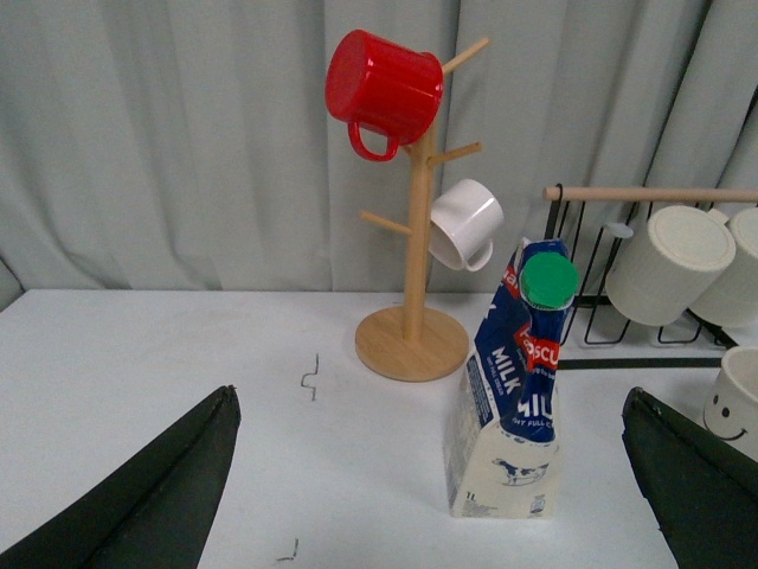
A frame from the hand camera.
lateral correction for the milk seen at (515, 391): right
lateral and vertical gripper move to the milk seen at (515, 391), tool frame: right: 7 cm, then down: 12 cm
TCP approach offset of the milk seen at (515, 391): 13 cm
